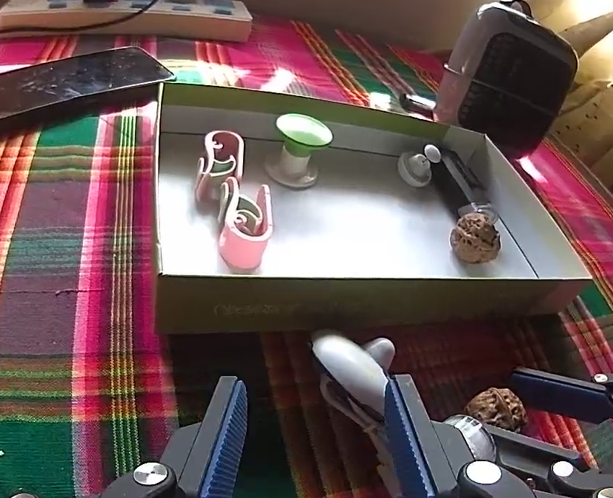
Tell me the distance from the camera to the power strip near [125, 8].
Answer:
35.0 cm
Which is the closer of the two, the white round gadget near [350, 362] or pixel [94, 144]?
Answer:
the white round gadget near [350, 362]
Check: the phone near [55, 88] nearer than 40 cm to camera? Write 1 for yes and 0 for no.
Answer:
1
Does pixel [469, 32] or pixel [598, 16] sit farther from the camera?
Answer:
pixel [598, 16]
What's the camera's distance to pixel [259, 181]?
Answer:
25.1 cm
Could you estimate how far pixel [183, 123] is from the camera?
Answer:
25.6 cm
